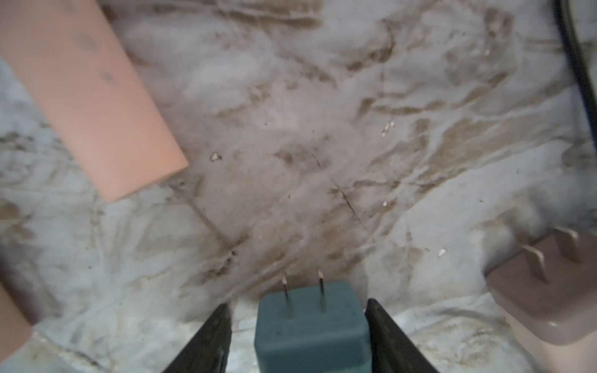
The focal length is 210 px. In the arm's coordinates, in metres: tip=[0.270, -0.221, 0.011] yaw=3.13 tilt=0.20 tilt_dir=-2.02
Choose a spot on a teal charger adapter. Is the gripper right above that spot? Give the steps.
Teal charger adapter: at (312, 330)
Where the gripper would land: (295, 312)
Error right in the image ≈ 0.004 m
Error up in the image ≈ 0.012 m, ignoring height (the point only appears below the landing spot because of the viewpoint)
Image right, in the arm's axes = (cos(yaw), sin(yaw)) = (cos(3.13), sin(3.13)) = (-1.000, 0.012)
Image up, in the arm's axes = (-sin(yaw), cos(yaw)) = (-0.012, -1.000)
Move = error right * image right + error up * image up = 0.004 * (-1.000, 0.012) + 0.012 * (-0.012, -1.000) = (-0.004, -0.012) m
New position = tip + move = (0.270, -0.221) + (-0.004, -0.012) = (0.266, -0.233) m
Distance to move = sqrt((-0.004)^2 + (-0.012)^2) = 0.013 m
Lined up (within 0.02 m)? 0.013 < 0.02, so yes
